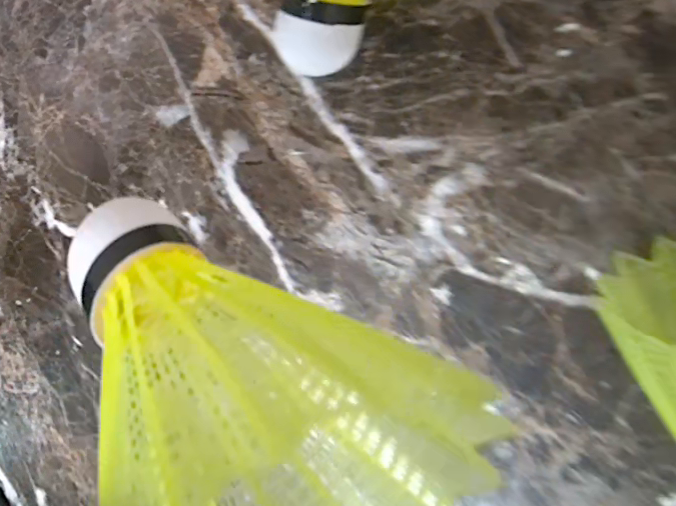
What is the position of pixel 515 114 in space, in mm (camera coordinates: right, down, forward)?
(48, -39, 222)

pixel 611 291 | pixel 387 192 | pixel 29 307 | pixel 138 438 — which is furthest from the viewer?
pixel 29 307

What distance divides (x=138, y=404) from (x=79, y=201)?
0.189 metres

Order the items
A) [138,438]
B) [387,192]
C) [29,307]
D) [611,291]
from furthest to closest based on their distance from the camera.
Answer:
[29,307], [387,192], [611,291], [138,438]

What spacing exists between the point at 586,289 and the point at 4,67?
0.770 feet

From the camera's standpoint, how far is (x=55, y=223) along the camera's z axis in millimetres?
275

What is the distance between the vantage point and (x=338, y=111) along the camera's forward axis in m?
0.236

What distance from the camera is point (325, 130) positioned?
237 mm

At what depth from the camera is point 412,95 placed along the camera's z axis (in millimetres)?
229

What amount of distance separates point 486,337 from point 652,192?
57mm

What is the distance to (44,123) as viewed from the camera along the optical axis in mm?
271

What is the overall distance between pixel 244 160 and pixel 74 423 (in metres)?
0.133

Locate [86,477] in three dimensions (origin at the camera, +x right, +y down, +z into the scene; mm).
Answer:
(-106, 91, 282)

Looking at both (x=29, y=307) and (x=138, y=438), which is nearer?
(x=138, y=438)

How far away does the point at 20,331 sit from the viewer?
0.940 feet

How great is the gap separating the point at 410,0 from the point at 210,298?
5.76 inches

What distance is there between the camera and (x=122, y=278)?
11.7 cm

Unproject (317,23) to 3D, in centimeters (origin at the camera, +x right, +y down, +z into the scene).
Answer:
(-0.6, -6.5, 20.7)

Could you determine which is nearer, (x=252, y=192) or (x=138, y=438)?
(x=138, y=438)

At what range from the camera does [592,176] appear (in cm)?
22.0

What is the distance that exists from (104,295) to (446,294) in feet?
0.444

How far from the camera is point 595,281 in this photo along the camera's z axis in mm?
222

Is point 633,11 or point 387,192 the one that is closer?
point 633,11
